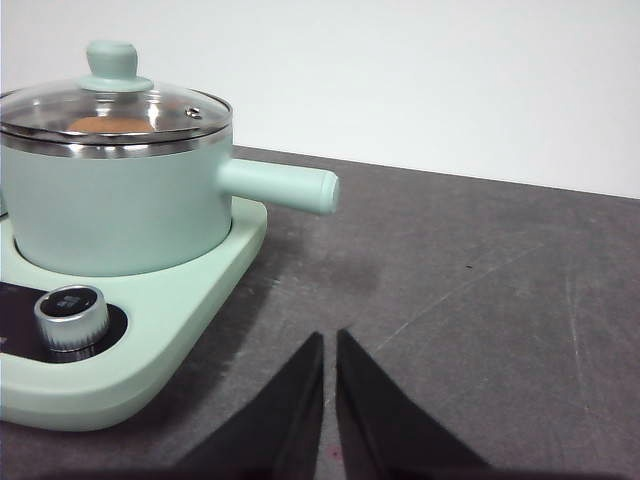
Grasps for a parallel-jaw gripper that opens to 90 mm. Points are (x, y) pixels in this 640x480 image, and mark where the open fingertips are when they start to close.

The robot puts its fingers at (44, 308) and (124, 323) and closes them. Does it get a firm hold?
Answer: Yes

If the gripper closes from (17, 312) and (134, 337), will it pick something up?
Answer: Yes

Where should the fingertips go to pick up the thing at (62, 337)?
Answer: [[14, 339], [129, 312]]

